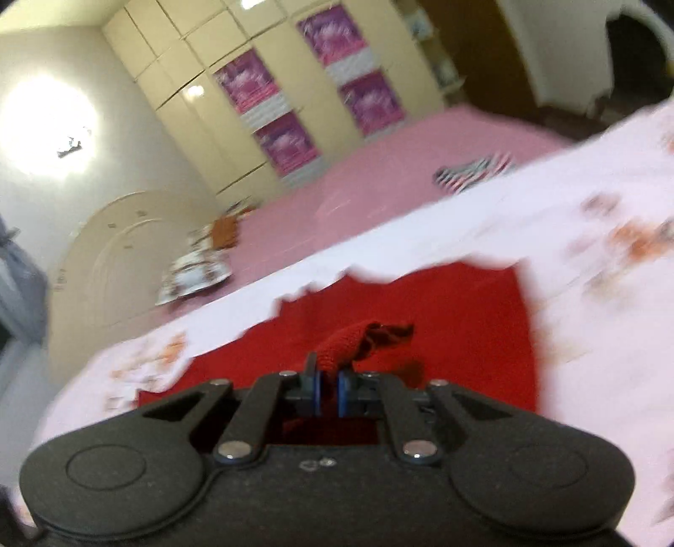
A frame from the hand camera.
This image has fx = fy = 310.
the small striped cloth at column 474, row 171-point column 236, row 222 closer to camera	The small striped cloth at column 474, row 171
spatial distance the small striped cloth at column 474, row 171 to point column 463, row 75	2.25 meters
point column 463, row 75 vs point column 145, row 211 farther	Point column 463, row 75
